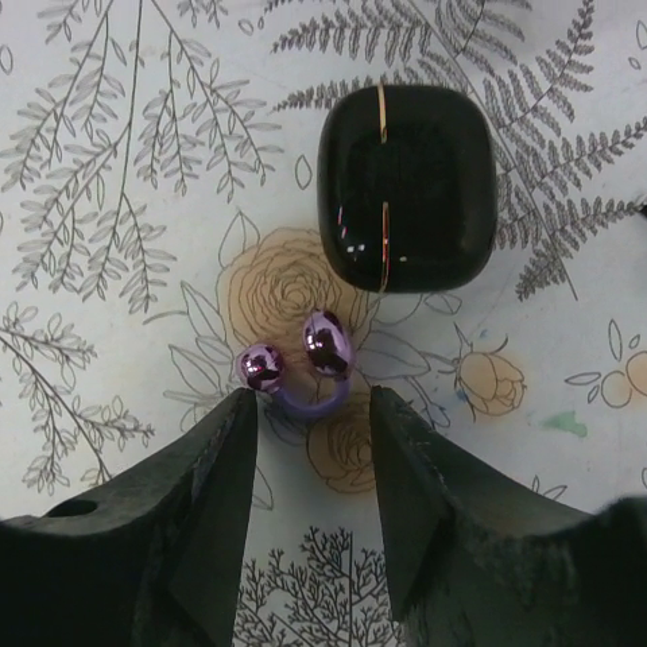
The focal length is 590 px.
Operator: How wide is the glossy black rounded charging case from the gripper's point of view?
Robot: Approximately 4.4 cm.
Operator: Compute the depth of the glossy black rounded charging case in camera coordinates.
Robot: Approximately 14.1 cm.
Operator: How much is the distance from the glossy black rounded charging case @ (x=422, y=171) to the lavender clip earbud @ (x=328, y=347)?
Robot: Approximately 5.0 cm.
